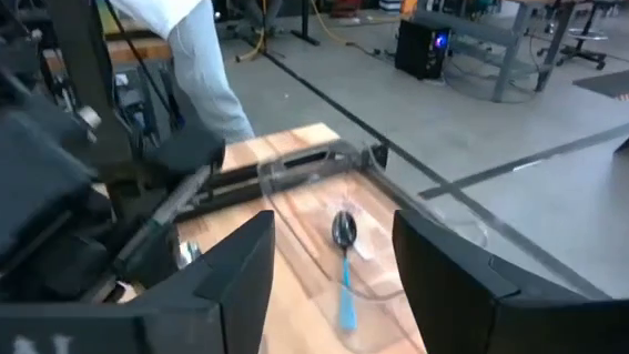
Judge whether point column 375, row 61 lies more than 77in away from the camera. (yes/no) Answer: yes
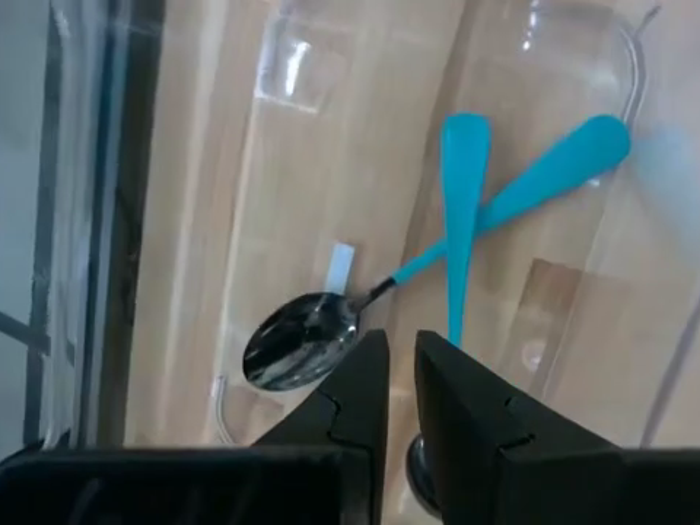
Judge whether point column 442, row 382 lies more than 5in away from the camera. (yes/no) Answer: no
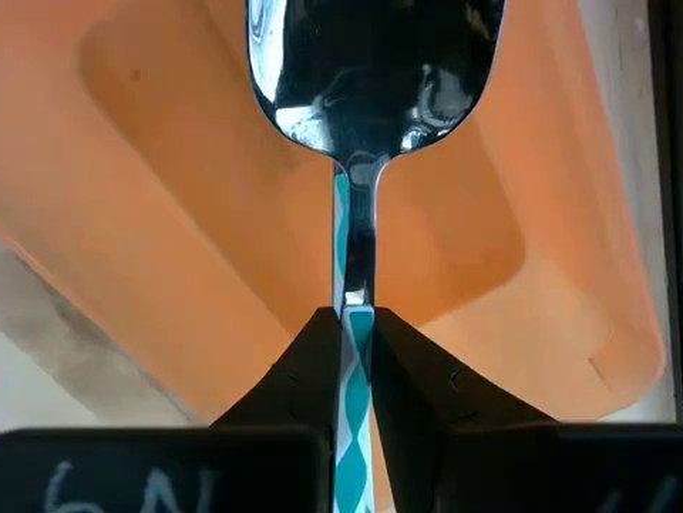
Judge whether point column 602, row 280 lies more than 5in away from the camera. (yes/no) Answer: yes
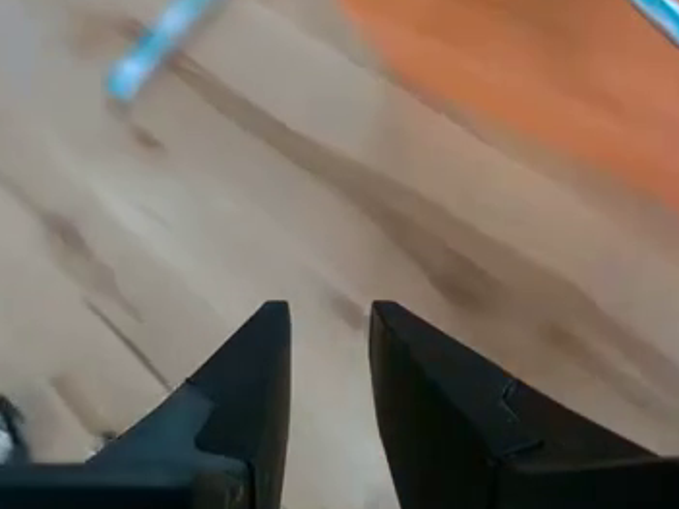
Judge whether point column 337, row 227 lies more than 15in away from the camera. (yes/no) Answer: no
